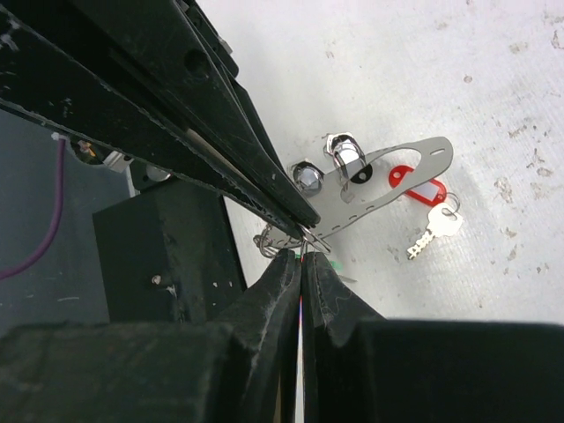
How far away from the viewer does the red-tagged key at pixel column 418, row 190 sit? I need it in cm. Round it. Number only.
31

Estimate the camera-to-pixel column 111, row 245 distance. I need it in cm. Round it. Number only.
38

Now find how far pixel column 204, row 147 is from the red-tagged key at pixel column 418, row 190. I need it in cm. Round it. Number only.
22

